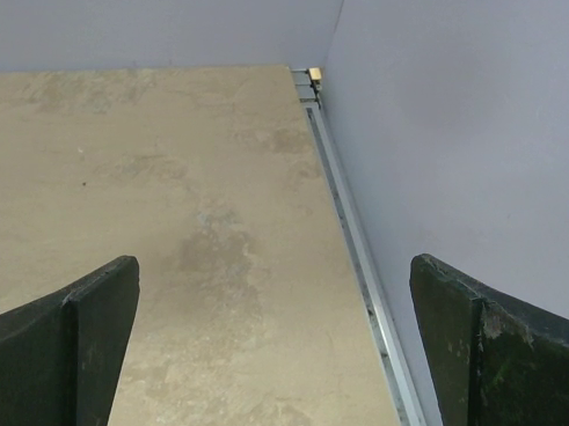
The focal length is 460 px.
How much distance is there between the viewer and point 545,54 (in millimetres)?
288

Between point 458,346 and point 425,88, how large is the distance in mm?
359

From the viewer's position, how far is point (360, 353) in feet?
1.472

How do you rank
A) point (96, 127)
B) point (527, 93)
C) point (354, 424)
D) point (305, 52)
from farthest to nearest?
point (305, 52) > point (96, 127) > point (354, 424) > point (527, 93)

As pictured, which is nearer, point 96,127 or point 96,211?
point 96,211

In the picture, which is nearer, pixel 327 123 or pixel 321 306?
pixel 321 306

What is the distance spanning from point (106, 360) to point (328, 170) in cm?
50.0

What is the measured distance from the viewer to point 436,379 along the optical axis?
12.8 centimetres

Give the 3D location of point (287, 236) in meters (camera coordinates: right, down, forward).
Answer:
(0.004, 0.027, 0.512)

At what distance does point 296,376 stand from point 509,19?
343mm

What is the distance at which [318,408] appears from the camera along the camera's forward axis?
1.361 feet

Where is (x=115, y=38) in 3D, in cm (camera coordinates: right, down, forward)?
(-22.1, -22.8, 58.9)

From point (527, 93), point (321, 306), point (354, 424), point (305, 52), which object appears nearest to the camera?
point (527, 93)

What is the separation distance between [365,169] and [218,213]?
191 mm

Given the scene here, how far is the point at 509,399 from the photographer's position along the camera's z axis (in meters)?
0.088

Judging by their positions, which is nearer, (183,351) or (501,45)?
(501,45)

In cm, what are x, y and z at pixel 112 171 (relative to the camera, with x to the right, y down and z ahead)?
(-20.0, -4.8, 52.7)

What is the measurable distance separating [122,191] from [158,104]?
14.4 centimetres

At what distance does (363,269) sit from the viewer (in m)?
0.521

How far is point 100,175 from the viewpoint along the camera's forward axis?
0.521 m

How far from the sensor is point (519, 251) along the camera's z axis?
32.1 cm

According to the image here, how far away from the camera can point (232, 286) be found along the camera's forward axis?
0.469 metres

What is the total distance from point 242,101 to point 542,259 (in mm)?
433
